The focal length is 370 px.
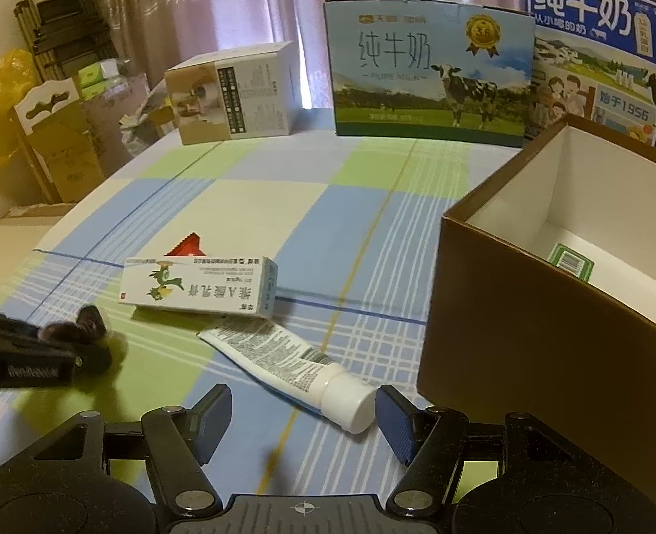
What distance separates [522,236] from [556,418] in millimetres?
153

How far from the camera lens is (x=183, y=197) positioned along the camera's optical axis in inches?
16.53

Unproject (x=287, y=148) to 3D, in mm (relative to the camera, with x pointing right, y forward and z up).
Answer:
(-54, 497, 164)

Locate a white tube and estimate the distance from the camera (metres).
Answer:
(289, 361), 0.215 metres

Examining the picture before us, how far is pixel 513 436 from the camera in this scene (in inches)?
2.87

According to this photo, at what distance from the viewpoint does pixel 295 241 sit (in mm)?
331

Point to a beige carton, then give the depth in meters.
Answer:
(230, 100), 0.502 meters

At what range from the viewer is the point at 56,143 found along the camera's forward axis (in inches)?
37.20

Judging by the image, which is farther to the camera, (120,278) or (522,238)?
(120,278)

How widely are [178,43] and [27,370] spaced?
1.710 meters

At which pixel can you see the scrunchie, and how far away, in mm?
(78, 330), 205 mm

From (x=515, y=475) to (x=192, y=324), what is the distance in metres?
0.246

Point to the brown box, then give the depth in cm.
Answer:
[514,337], 13.2 cm

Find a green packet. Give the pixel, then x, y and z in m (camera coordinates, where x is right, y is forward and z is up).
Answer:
(568,259), at (0.153, 0.202, 0.008)

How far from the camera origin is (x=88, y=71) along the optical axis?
106.8 cm

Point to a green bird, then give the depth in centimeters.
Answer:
(164, 278), 25.5 centimeters

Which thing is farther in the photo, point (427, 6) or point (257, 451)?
point (427, 6)

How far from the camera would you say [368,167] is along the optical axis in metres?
0.433

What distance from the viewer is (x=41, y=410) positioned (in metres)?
0.201

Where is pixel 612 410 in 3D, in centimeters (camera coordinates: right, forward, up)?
(11.1, 10.5, -5.1)

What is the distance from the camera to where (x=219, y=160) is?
1.612 ft

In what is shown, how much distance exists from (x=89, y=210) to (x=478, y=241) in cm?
49.4

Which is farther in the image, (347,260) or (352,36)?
(352,36)
